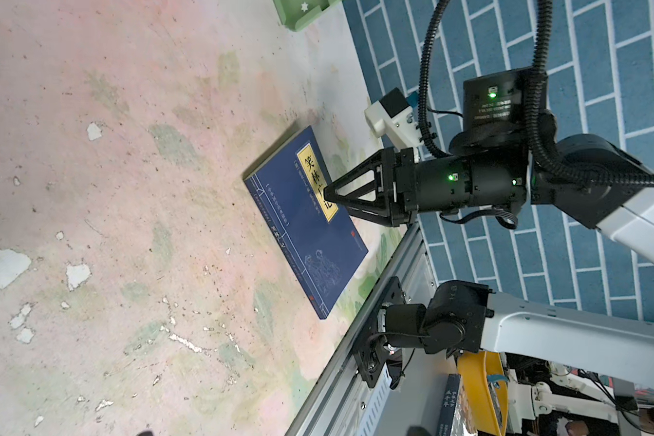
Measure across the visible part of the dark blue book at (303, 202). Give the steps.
Real size ~ 19.3 cm
Opposite edges: (275, 150), (347, 282)
Size in the image = sqrt((347 - 275)**2 + (282 - 150)**2) = 150 px
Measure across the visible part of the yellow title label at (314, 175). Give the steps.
Real size ~ 9.2 cm
Opposite edges: (302, 148), (332, 216)
Size in the image = sqrt((332 - 302)**2 + (216 - 148)**2) = 74 px
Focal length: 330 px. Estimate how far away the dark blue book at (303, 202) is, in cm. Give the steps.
Distance from the camera = focal length * real size / size in the image = 330 * 19.3 / 150 = 42.5 cm
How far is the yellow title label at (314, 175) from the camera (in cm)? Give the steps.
Distance from the camera = focal length * real size / size in the image = 330 * 9.2 / 74 = 41.0 cm
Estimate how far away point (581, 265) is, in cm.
61.1
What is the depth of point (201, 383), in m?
0.269
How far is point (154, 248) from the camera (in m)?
0.252
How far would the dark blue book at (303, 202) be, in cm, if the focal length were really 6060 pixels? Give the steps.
Distance from the camera = focal length * real size / size in the image = 6060 * 19.3 / 150 = 779.7 cm
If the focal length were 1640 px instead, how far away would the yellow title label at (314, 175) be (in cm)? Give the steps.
Distance from the camera = focal length * real size / size in the image = 1640 * 9.2 / 74 = 203.9 cm
